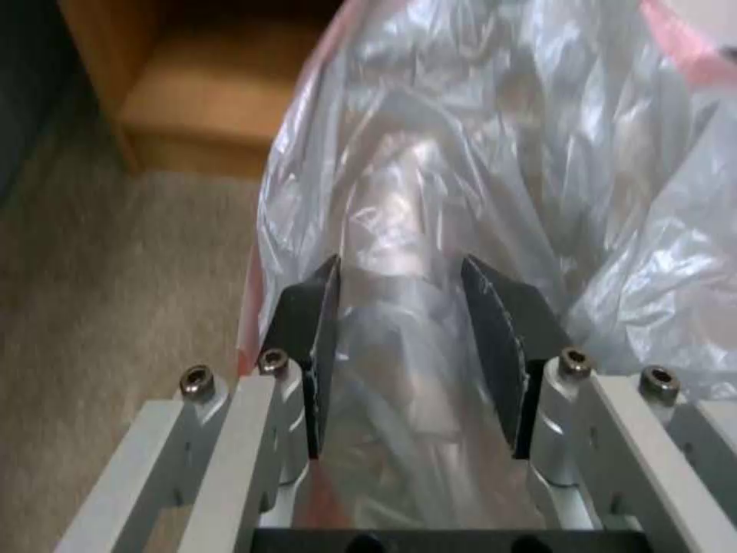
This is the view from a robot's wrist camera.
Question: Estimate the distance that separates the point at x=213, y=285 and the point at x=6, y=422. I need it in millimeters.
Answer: 199

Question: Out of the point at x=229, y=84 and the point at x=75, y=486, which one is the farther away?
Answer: point at x=229, y=84

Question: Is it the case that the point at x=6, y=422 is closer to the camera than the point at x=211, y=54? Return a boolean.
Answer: true

